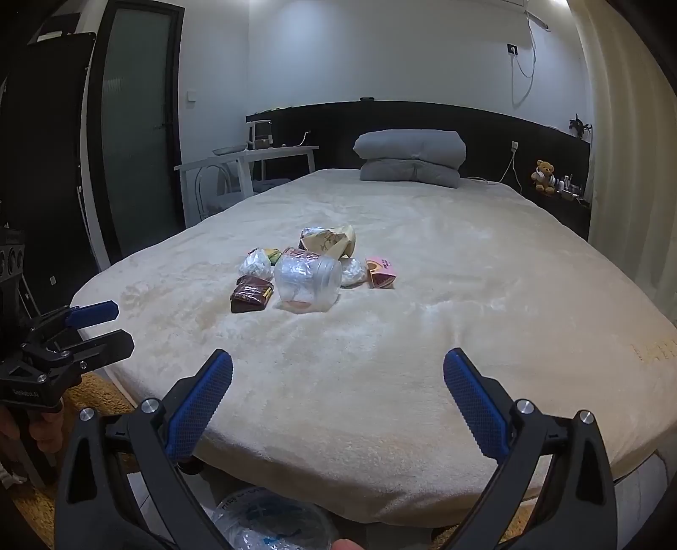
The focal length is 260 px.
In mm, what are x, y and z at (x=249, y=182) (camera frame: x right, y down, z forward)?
(-454, -517, 1256)

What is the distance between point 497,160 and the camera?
1.520 metres

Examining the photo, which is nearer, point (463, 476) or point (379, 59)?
point (463, 476)

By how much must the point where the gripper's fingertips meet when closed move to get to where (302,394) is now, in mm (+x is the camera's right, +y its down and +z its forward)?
(-34, 80, 116)

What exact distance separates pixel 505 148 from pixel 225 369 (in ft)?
7.084

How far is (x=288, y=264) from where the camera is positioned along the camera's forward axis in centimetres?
32.3

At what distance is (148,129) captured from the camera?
3.563 feet

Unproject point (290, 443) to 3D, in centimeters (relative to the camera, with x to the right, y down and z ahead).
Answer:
(-4.2, 15.3, 20.8)

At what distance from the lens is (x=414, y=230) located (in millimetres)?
591

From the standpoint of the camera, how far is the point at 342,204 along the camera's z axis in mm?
870

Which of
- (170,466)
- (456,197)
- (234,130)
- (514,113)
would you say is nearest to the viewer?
(170,466)

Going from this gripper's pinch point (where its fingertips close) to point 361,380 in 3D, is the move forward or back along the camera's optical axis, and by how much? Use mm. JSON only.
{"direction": "forward", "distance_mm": 121}

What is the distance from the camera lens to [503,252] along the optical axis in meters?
0.492

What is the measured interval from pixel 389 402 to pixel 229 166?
77.39 inches

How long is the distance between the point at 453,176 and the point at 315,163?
114.1cm

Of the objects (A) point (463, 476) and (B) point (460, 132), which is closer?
(A) point (463, 476)

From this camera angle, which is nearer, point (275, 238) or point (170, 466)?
point (170, 466)

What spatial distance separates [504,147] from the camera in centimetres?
145.6

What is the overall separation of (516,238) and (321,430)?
0.662 m

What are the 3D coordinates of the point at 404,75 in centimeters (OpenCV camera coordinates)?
(53.0, -157.2, 148.5)

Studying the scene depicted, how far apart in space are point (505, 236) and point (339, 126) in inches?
66.72

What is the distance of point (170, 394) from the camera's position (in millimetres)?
73

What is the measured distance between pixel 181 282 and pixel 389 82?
203.2 cm

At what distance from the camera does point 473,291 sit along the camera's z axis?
1.194ft

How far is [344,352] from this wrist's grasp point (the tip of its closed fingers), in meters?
0.156

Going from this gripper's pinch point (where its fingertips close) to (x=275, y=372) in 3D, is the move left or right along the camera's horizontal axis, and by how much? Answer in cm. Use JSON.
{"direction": "left", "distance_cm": 6.8}

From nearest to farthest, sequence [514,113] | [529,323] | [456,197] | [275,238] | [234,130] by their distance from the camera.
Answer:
[529,323] → [275,238] → [456,197] → [514,113] → [234,130]
